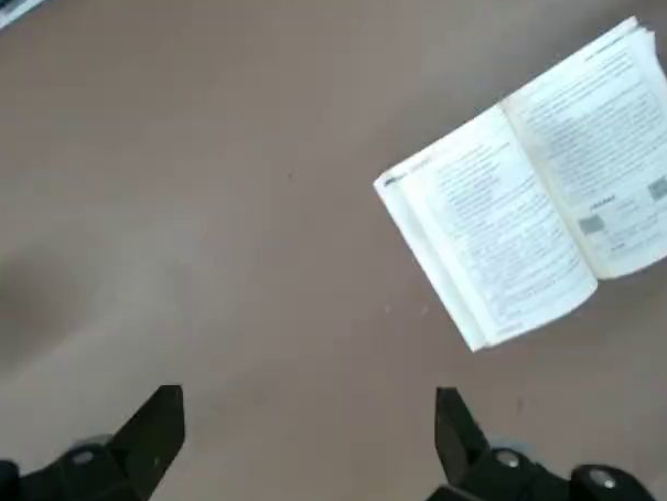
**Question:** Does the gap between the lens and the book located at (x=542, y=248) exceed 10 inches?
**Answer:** Yes

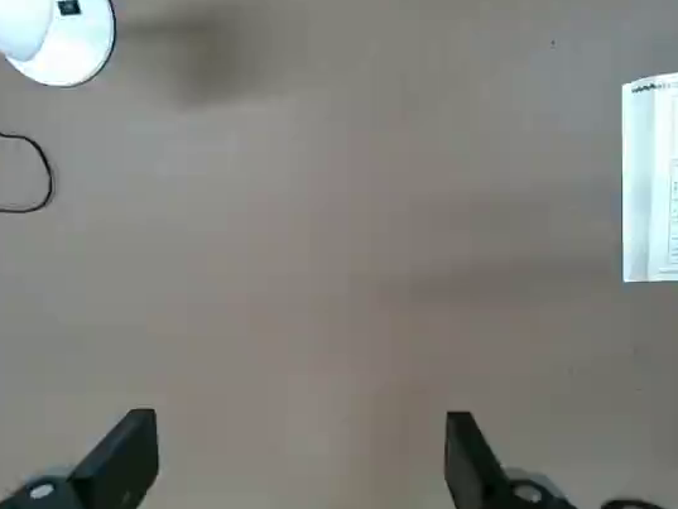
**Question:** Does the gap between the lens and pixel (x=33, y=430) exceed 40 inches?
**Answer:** No

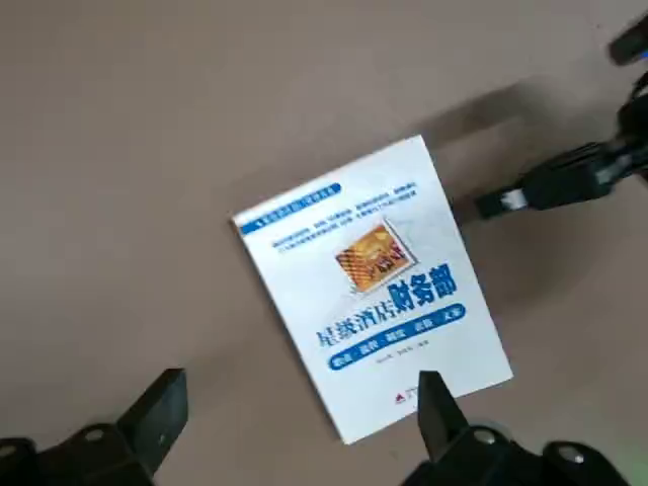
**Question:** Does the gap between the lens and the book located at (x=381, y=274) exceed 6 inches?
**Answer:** Yes

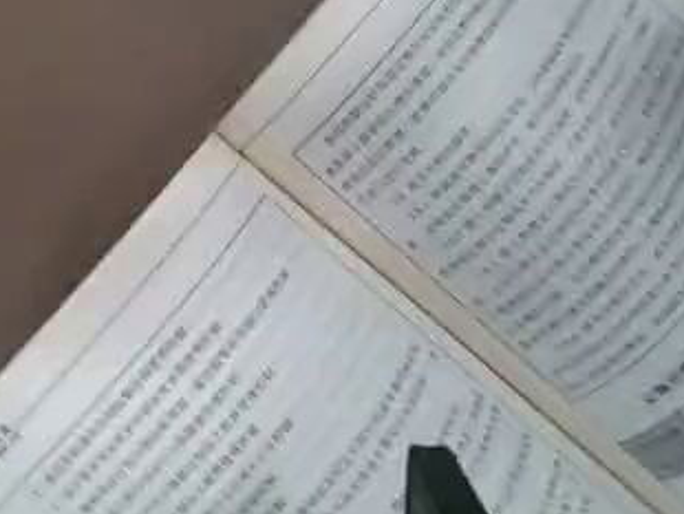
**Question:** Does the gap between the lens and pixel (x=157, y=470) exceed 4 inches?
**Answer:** Yes

